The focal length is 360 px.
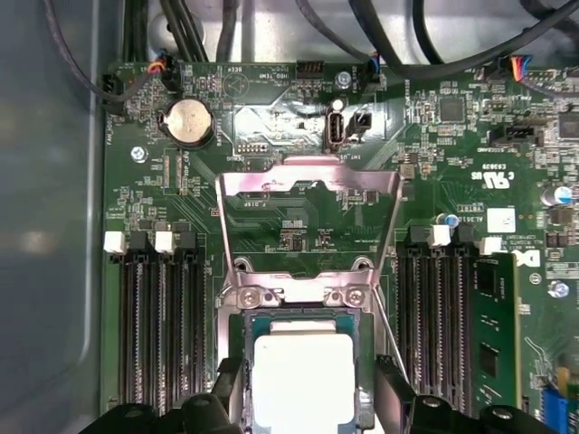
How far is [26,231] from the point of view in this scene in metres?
0.118

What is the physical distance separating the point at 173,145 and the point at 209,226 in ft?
0.136

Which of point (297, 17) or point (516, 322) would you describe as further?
point (297, 17)

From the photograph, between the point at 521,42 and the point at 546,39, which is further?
the point at 546,39

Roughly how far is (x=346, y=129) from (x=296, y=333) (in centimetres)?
9.5

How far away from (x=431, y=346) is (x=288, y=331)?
0.065m

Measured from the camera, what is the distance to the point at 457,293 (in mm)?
161

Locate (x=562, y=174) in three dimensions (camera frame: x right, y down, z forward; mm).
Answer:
(131, -22, 170)

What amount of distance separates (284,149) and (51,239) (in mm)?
101

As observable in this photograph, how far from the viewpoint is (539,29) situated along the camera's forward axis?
157 mm

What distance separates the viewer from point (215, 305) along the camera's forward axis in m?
0.161

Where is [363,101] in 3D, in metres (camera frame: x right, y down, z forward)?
(0.036, -0.056, 0.169)

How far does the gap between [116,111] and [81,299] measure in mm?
84

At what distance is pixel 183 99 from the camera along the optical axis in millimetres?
160

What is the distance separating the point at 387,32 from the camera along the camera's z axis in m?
0.184

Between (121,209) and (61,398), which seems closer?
(61,398)

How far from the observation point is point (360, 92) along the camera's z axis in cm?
16.9

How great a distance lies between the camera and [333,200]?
6.54 inches

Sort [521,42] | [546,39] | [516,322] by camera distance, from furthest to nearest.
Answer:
[546,39]
[521,42]
[516,322]

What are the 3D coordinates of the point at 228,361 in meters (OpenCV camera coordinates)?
(-0.024, 0.057, 0.144)

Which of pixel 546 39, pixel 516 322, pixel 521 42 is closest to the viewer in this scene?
pixel 516 322

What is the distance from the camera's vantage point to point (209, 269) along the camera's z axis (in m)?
0.163

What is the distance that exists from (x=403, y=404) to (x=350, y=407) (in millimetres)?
48
